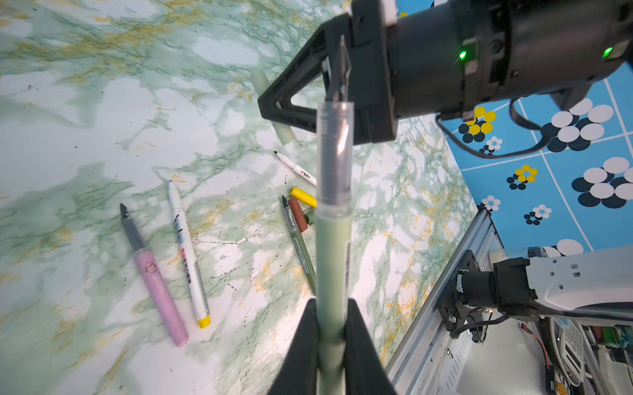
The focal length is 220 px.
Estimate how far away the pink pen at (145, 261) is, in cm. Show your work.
Real size ≈ 12.1 cm
Endpoints: (120, 205), (183, 344)
Size in pixels = sqrt((183 - 120)^2 + (344 - 205)^2) = 153 px
Distance = focal length * real size / size in pixels = 220 * 12.1 / 153 = 17.4 cm
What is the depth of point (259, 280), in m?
0.240
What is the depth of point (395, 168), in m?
0.452
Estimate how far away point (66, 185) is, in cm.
17.5
